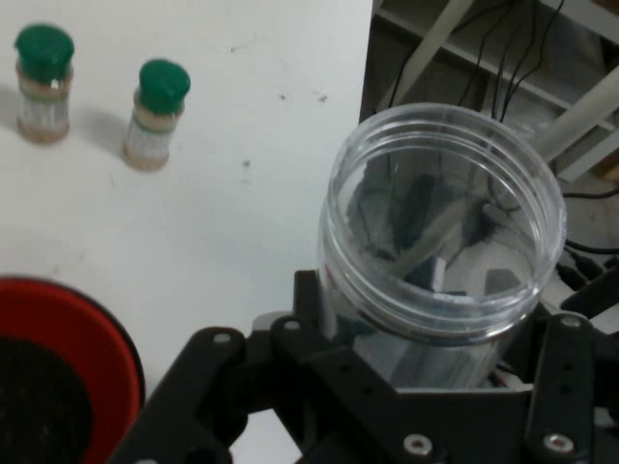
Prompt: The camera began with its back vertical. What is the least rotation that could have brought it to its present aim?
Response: 54 degrees

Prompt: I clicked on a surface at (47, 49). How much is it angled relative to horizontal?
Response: 4 degrees

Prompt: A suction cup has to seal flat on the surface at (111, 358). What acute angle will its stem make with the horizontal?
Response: 24 degrees

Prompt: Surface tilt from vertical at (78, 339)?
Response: 25 degrees

